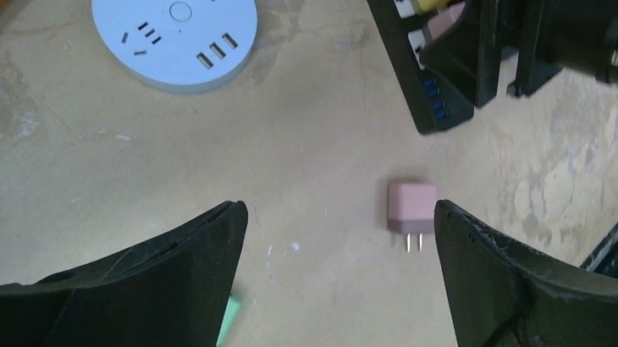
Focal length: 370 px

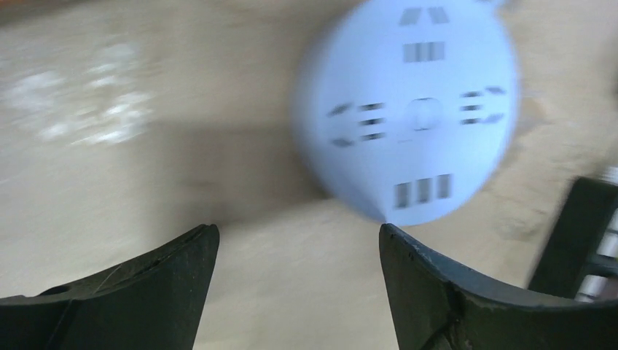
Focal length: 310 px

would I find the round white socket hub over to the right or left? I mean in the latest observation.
right
